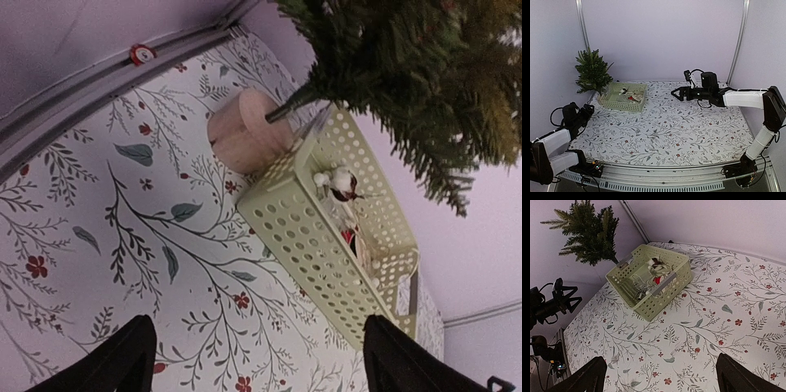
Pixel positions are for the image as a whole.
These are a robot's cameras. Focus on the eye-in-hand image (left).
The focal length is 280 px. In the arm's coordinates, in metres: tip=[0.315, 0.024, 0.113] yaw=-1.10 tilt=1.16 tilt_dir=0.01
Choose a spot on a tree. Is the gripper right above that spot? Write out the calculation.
Tree: at (408, 73)
Spot straight below the gripper: (142, 327)
Error right in the picture ≈ 0.039 m
Error up in the picture ≈ 0.120 m
Picture right, in the arm's axes = (cos(yaw), sin(yaw)) = (cos(-1.10), sin(-1.10)) = (0.454, -0.891)
Picture up, in the arm's axes = (-sin(yaw), cos(yaw)) = (0.891, 0.454)
Move = error right × picture right + error up × picture up = 0.039 × (0.454, -0.891) + 0.120 × (0.891, 0.454) = (0.125, 0.020) m
Target = tip + move = (0.315, 0.024) + (0.125, 0.020) = (0.440, 0.044) m
Distance to move = √(0.125² + 0.020²) = 0.127 m
Lined up (within 0.02 m)? 0.127 ≥ 0.02, so no
